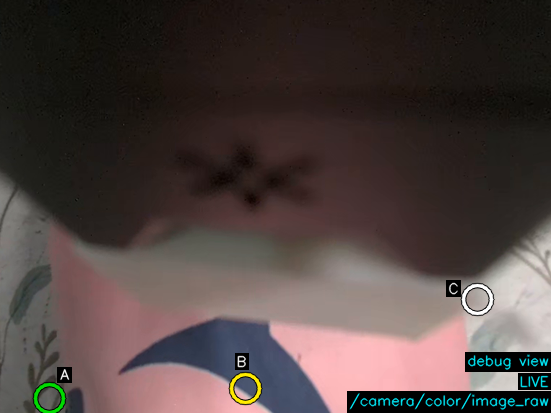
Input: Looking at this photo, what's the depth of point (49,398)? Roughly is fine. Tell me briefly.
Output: Maybe 15 cm.
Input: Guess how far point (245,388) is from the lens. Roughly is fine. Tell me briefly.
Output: It's 10 cm away.
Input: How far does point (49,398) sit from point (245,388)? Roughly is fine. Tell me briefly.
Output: Looks like 9 cm.
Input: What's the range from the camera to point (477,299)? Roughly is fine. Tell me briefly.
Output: 16 cm from the camera.
